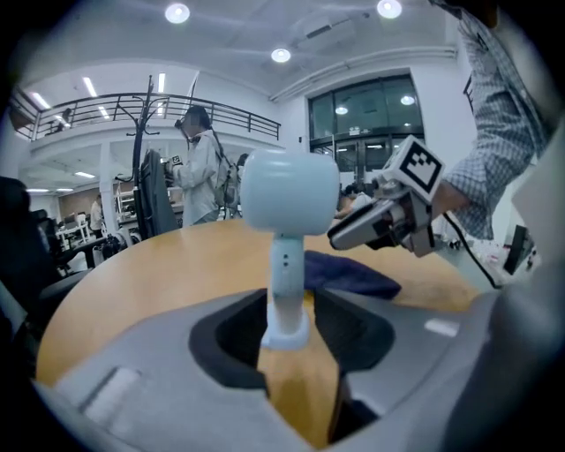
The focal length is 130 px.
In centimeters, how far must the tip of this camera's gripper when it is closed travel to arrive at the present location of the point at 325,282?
7.9

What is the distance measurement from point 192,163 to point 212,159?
13.8cm

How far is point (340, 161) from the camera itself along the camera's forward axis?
3498 mm

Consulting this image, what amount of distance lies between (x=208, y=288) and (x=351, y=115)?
458.7cm

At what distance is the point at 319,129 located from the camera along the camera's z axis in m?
3.662

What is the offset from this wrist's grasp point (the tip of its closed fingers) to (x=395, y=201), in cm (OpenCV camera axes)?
(12.5, -8.2, 2.5)

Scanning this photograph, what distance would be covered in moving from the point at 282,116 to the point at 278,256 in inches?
214.04

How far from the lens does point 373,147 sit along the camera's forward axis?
2.788m

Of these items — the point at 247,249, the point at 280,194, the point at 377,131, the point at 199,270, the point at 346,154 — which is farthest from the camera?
the point at 346,154

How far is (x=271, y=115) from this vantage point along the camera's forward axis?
377.2 centimetres

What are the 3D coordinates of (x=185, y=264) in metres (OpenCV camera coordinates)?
(-0.222, 0.087, 0.245)

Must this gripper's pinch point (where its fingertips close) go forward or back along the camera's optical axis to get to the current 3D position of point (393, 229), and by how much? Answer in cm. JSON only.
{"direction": "forward", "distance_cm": 3.6}

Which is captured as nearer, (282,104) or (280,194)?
(280,194)

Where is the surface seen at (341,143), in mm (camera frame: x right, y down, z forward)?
(1557, -2344, 3322)

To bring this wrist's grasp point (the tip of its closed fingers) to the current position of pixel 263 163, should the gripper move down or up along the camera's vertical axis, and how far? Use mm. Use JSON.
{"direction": "up", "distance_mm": 93}

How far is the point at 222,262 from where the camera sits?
0.858 feet

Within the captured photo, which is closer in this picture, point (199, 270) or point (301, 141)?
point (199, 270)

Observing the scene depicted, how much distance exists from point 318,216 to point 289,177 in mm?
33

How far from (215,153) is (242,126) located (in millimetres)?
3457

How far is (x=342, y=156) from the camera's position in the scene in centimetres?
342.6

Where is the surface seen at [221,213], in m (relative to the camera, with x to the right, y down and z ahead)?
(-0.518, -0.091, 0.981)

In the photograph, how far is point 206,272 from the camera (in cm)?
22.3

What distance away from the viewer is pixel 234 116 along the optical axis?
2.979m

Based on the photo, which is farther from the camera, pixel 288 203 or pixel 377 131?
pixel 377 131

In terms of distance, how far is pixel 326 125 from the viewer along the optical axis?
3472 millimetres

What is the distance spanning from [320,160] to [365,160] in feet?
12.923

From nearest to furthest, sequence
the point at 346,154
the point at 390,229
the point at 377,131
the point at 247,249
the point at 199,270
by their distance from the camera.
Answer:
the point at 390,229, the point at 199,270, the point at 247,249, the point at 377,131, the point at 346,154
